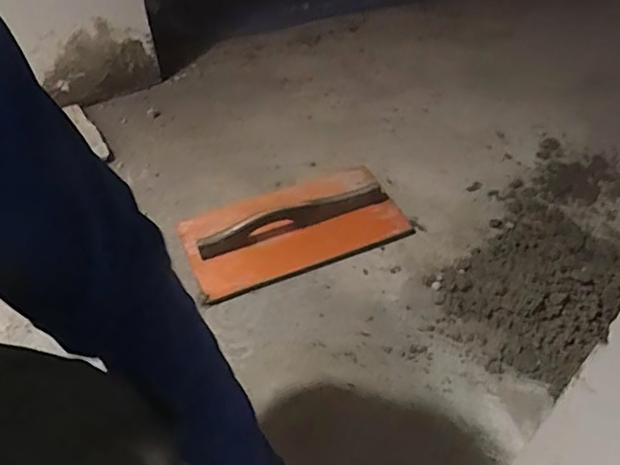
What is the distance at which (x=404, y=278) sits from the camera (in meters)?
0.81

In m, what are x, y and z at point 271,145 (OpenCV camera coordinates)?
(-0.072, -0.160, 1.031)

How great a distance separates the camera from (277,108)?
1.14 m

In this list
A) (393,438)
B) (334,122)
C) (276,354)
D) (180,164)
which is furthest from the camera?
(334,122)

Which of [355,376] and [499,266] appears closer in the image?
[355,376]

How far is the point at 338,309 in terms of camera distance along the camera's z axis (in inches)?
30.19

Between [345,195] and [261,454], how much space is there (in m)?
0.52

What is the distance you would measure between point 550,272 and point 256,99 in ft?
2.24

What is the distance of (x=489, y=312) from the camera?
2.498ft

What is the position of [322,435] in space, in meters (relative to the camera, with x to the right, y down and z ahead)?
(0.015, 0.236, 0.652)

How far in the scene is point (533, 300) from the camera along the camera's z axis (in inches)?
28.95

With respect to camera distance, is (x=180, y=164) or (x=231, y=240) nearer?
(x=231, y=240)

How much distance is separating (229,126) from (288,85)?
0.20 metres

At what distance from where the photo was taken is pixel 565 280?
73.6 centimetres

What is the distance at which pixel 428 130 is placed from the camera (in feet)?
3.42

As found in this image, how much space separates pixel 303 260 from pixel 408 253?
0.16 m

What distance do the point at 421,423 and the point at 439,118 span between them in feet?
2.19

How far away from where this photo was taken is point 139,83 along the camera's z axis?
1170mm

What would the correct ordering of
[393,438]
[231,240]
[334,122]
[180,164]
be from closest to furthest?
1. [393,438]
2. [231,240]
3. [180,164]
4. [334,122]

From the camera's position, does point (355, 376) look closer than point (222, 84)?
Yes

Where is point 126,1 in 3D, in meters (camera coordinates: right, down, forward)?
(-0.345, -0.434, 1.043)

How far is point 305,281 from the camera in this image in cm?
80.7

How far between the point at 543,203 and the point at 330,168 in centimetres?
35.4
